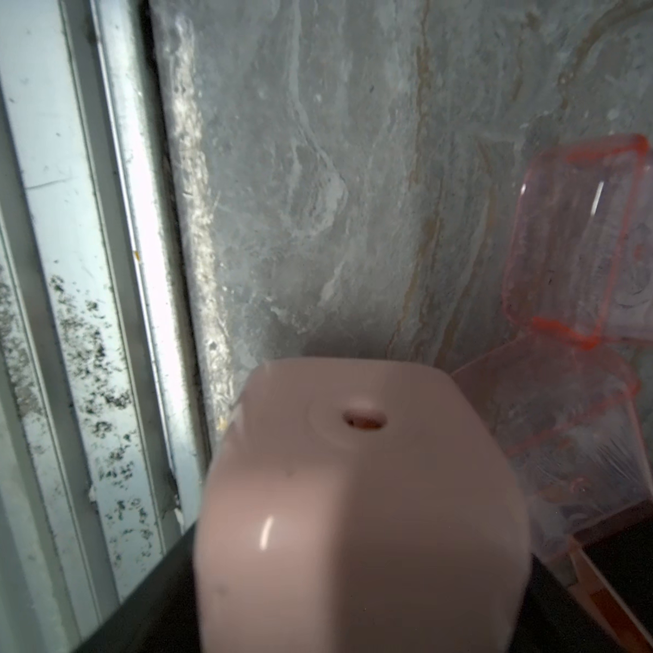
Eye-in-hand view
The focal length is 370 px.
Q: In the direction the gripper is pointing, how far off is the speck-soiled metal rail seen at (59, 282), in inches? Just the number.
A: 1.8
